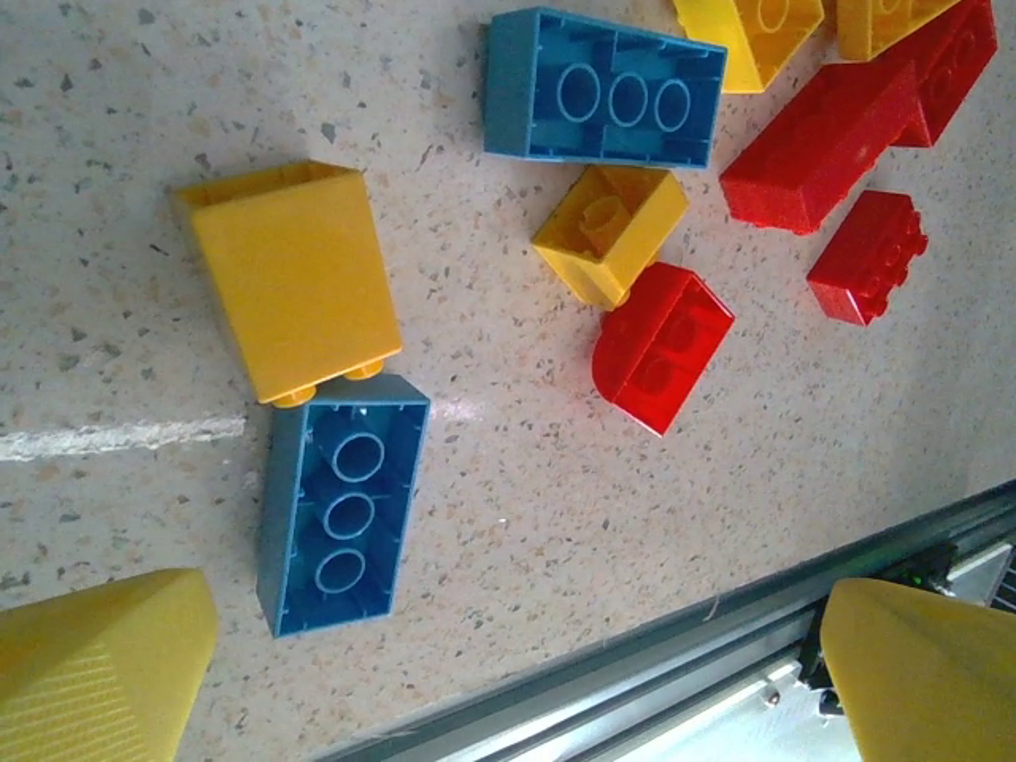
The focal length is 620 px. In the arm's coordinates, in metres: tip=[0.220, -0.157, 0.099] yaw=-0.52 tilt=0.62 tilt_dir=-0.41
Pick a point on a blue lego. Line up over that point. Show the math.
Blue lego: at (343, 459)
Going straight down, the gripper lands at: (348, 429)
Offset right in the image: about -0.001 m
Offset up in the image: about -0.011 m
Image right, in the arm's axes = (cos(yaw), sin(yaw)) = (cos(-0.52), sin(-0.52)) = (0.868, -0.497)
Image up, in the arm's axes = (-sin(yaw), cos(yaw)) = (0.497, 0.868)
Move = offset right * image right + offset up * image up = -0.001 * (0.868, -0.497) + (-0.011) * (0.497, 0.868) = (-0.006, -0.009) m
Target = tip + move = (0.220, -0.157) + (-0.006, -0.009) = (0.214, -0.166) m
Length of the move = sqrt((-0.006)^2 + (-0.009)^2) = 0.011 m
Lined up already (within 0.02 m)? 0.011 < 0.02, so yes
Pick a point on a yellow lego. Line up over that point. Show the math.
Yellow lego: at (288, 238)
Going straight down, the gripper lands at: (348, 429)
Offset right in the image: about -0.011 m
Offset up in the image: about 0.047 m
Image right, in the arm's axes = (cos(yaw), sin(yaw)) = (cos(-0.52), sin(-0.52)) = (0.868, -0.497)
Image up, in the arm's axes = (-sin(yaw), cos(yaw)) = (0.497, 0.868)
Move = offset right * image right + offset up * image up = -0.011 * (0.868, -0.497) + 0.047 * (0.497, 0.868) = (0.014, 0.046) m
Target = tip + move = (0.220, -0.157) + (0.014, 0.046) = (0.234, -0.111) m
Length of the move = sqrt(0.014^2 + 0.046^2) = 0.048 m
Lined up already (within 0.02 m)? 0.048 >= 0.02, so no
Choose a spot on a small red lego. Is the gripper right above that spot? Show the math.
Small red lego: at (658, 342)
Going straight down, the gripper lands at: (348, 429)
Offset right in the image: about 0.101 m
Offset up in the image: about 0.001 m
Image right, in the arm's axes = (cos(yaw), sin(yaw)) = (cos(-0.52), sin(-0.52)) = (0.868, -0.497)
Image up, in the arm's axes = (-sin(yaw), cos(yaw)) = (0.497, 0.868)
Move = offset right * image right + offset up * image up = 0.101 * (0.868, -0.497) + 0.001 * (0.497, 0.868) = (0.088, -0.049) m
Target = tip + move = (0.220, -0.157) + (0.088, -0.049) = (0.308, -0.206) m
Length of the move = sqrt(0.088^2 + (-0.049)^2) = 0.101 m
Lined up (within 0.02 m)? 0.101 >= 0.02, so no
